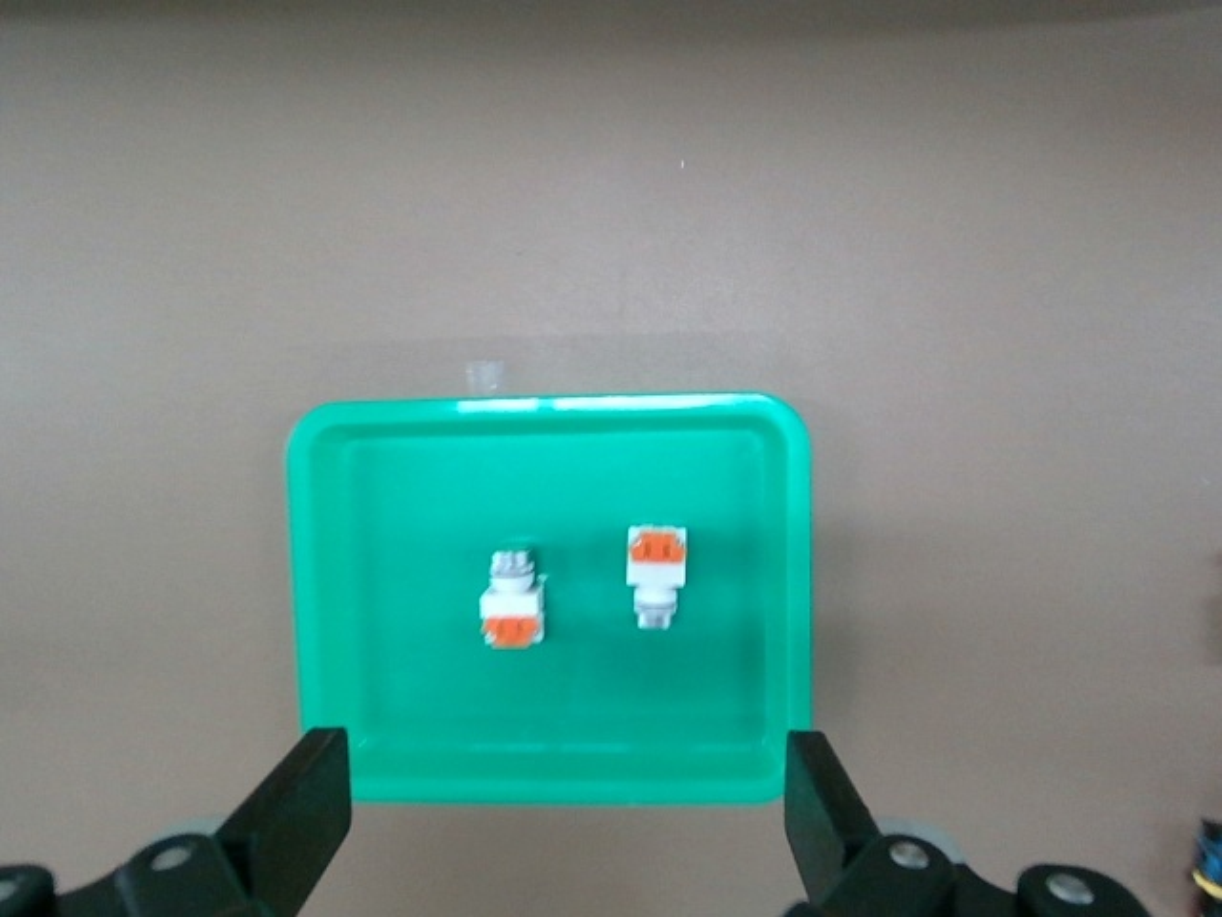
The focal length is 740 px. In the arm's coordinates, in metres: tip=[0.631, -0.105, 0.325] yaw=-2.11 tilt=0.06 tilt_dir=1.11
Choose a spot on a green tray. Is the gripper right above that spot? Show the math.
Green tray: pixel (617, 715)
Where the gripper would land: (633, 513)
Gap right in the image ≈ -0.012 m
Gap up in the image ≈ -0.139 m
Image right, in the arm's axes = (cos(yaw), sin(yaw)) = (cos(-2.11), sin(-2.11)) = (-0.513, -0.858)
Image up, in the arm's axes = (-sin(yaw), cos(yaw)) = (0.858, -0.513)
Move = gap right × image right + gap up × image up = -0.012 × (-0.513, -0.858) + (-0.139) × (0.858, -0.513) = (-0.113, 0.082) m
Goal = tip + move = (0.631, -0.105) + (-0.113, 0.082) = (0.518, -0.023) m
Distance to move = √((-0.113)² + 0.082²) = 0.140 m
Lined up (within 0.02 m)? 0.140 ≥ 0.02, so no
